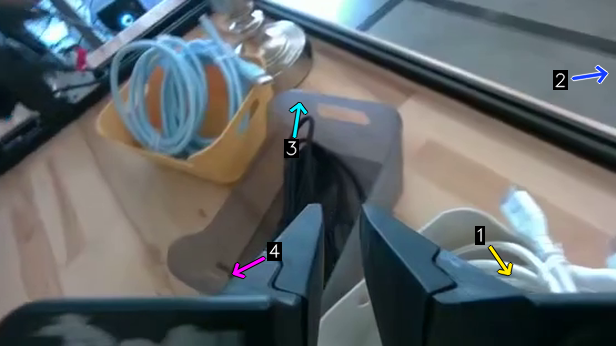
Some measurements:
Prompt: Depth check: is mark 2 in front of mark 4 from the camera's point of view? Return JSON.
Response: {"result": false}

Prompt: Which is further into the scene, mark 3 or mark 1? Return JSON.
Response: {"result": "mark 3"}

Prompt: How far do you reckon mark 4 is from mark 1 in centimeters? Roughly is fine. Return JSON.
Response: {"result_cm": 24}

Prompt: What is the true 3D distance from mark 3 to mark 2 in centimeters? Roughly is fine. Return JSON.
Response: {"result_cm": 151}

